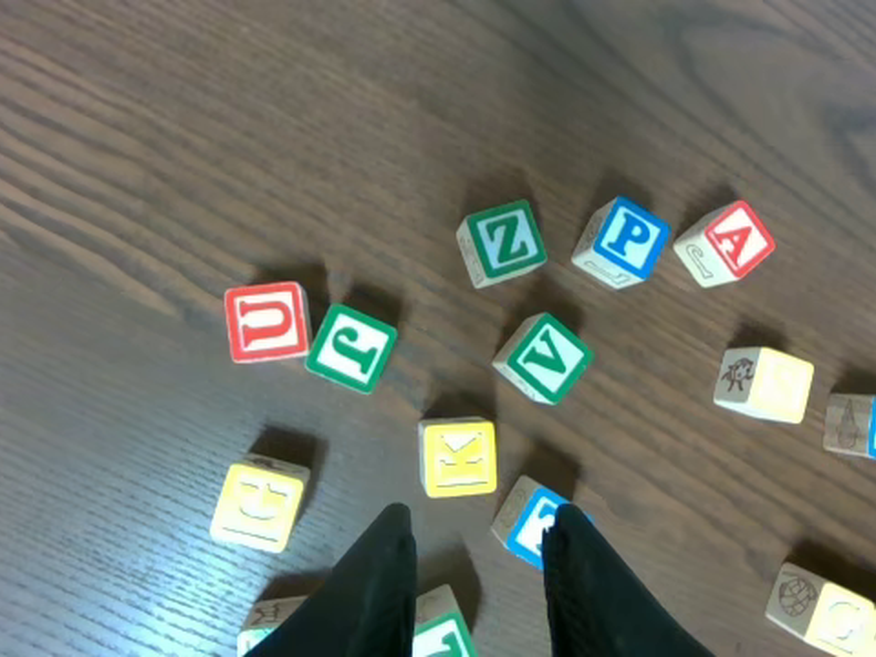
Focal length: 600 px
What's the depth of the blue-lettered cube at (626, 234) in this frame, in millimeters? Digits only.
272

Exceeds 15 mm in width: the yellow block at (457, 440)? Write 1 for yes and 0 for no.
1

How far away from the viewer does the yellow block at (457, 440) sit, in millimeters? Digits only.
252

